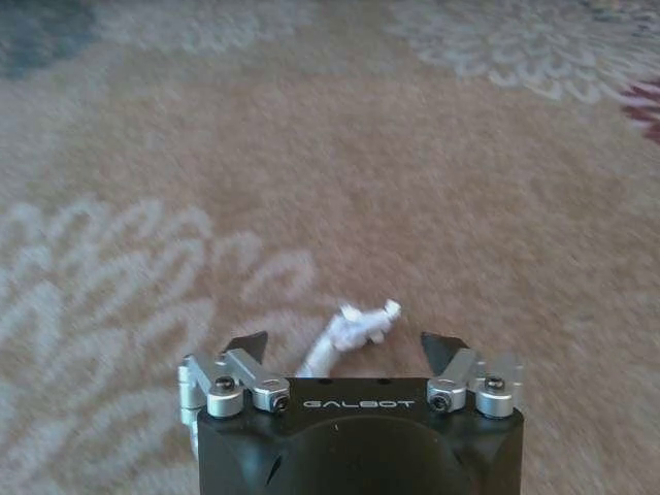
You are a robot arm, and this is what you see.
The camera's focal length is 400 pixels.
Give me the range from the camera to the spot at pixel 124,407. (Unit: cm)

23.6 centimetres

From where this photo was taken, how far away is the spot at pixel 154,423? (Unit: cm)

23.0 centimetres

